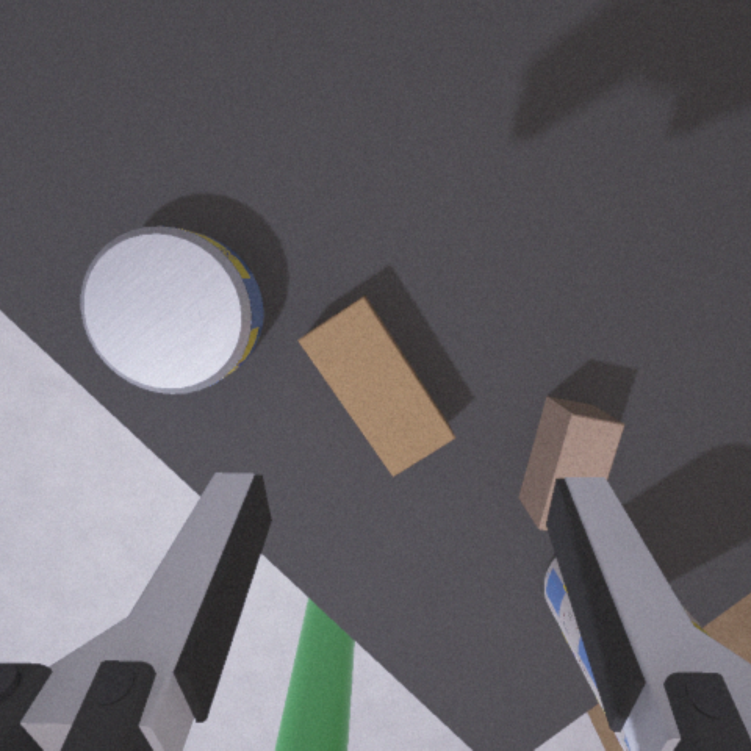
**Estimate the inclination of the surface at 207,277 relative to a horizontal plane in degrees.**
0 degrees

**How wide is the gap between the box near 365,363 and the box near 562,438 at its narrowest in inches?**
2.2 in

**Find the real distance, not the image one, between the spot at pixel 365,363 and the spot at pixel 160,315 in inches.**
4.2 in

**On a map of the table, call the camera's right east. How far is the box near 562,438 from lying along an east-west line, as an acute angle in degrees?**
79 degrees

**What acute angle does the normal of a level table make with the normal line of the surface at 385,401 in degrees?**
0 degrees

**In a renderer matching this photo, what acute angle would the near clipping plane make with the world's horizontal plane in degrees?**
12 degrees

